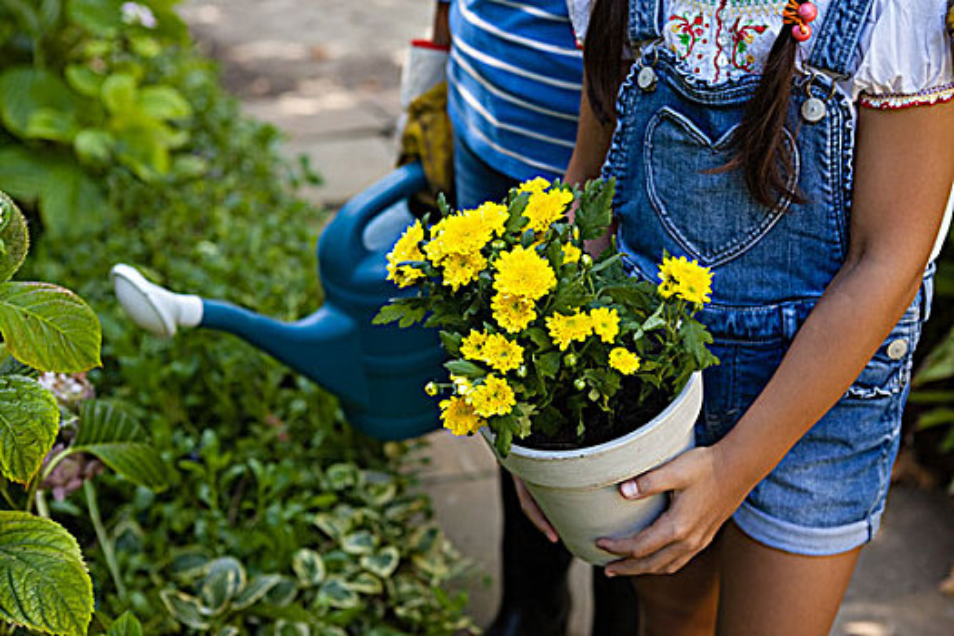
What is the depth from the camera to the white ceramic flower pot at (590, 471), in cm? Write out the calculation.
Edge pixels: (499, 461), (702, 379)
True size across the view ≈ 23.8 cm
Size in pixels = √((702 - 499)² + (461 - 379)²) = 219 px
Focal length ≈ 1050 px
Distance from the camera = focal length · true size / size in pixels = 1050 · 23.8 / 219 = 114.1 cm
